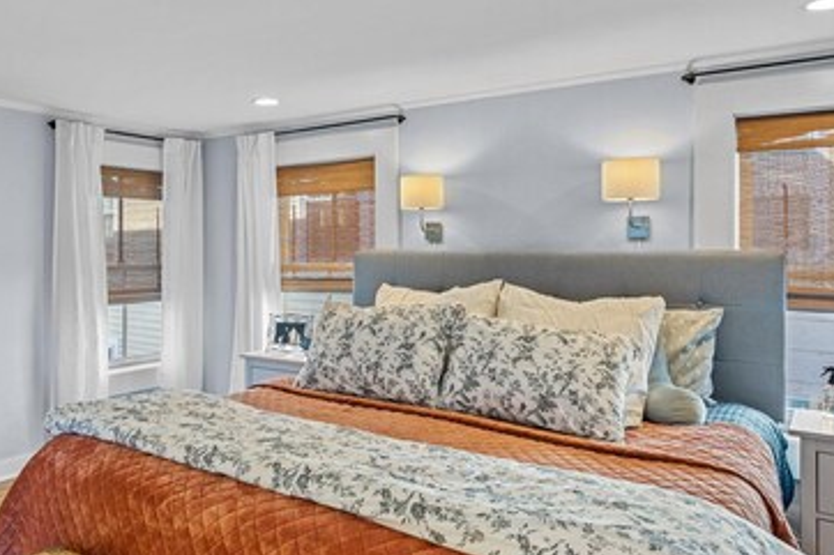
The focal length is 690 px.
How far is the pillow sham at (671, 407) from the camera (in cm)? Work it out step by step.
Opposite edges: (645, 402), (707, 408)
True size ≈ 23.6 cm
Size in pixels = √((707 - 645)² + (408 - 402)²) = 62 px
Distance from the camera = focal length · true size / size in pixels = 690 · 23.6 / 62 = 262.6 cm
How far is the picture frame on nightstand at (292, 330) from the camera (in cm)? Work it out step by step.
Opposite edges: (270, 334), (311, 333)
True size ≈ 26.7 cm
Size in pixels = √((311 - 270)² + (334 - 333)²) = 41 px
Distance from the camera = focal length · true size / size in pixels = 690 · 26.7 / 41 = 449.3 cm
